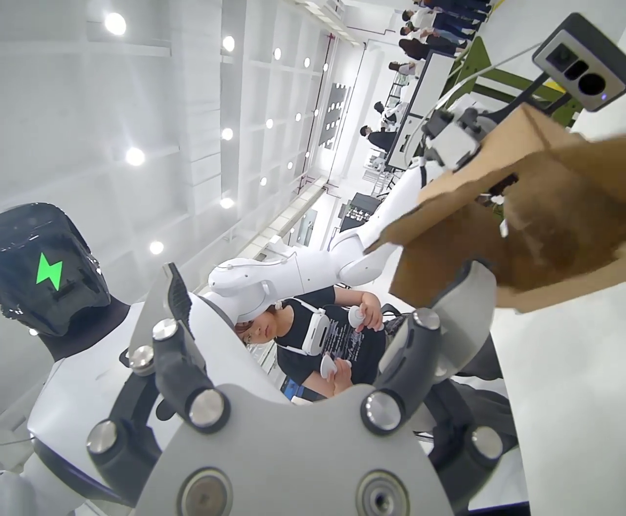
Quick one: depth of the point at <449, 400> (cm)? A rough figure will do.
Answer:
I'd estimate 7cm.
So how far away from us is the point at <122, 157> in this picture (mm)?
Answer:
Maybe 3611mm.
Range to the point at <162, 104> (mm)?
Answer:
Depth: 3767mm.
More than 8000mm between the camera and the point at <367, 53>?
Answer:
nope
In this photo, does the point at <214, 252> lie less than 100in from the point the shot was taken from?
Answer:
nope
